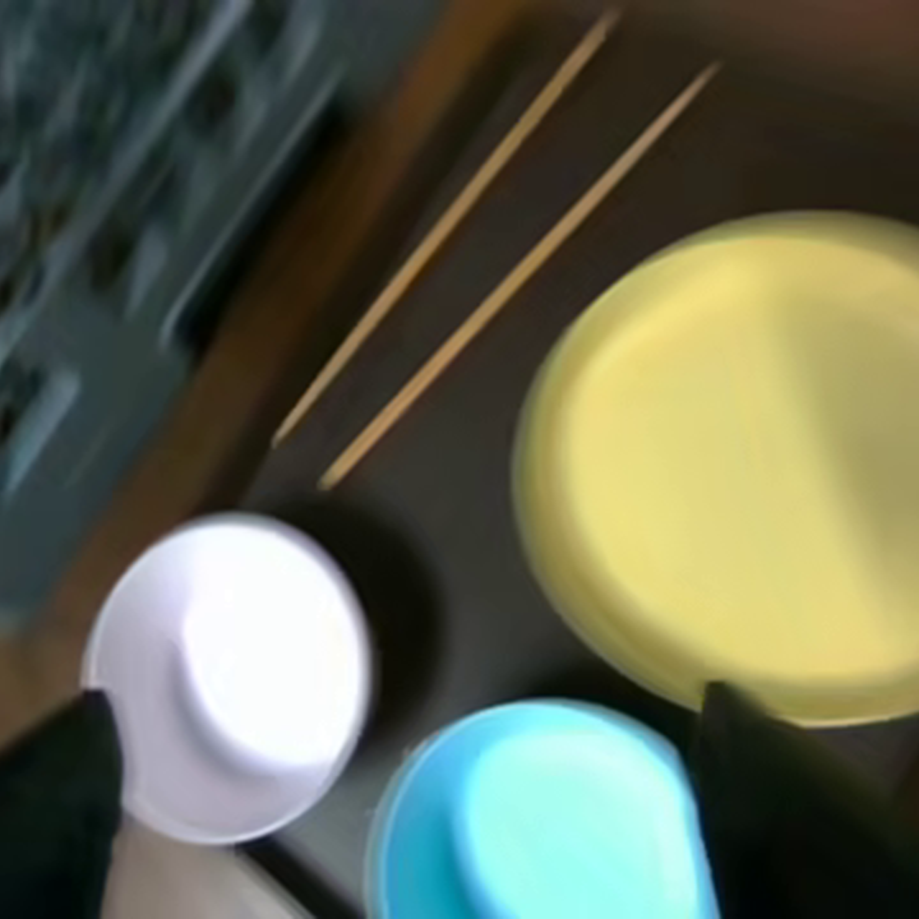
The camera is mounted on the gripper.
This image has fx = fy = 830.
[request] Lateral offset, tool tip to the blue bowl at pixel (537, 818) in meters? Round it.
[reply] right: 0.05 metres
[request] sideways offset the pale yellow plate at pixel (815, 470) vs gripper
Answer in meters. Round it.
[reply] right: 0.16 metres
[request] What's the depth of the pale yellow plate in this frame in meters? Round it.
[reply] around 0.31 metres
[request] Tool tip moves 0.3 metres along its heading. Still short of the blue bowl afterwards? (Y/N)
[reply] N
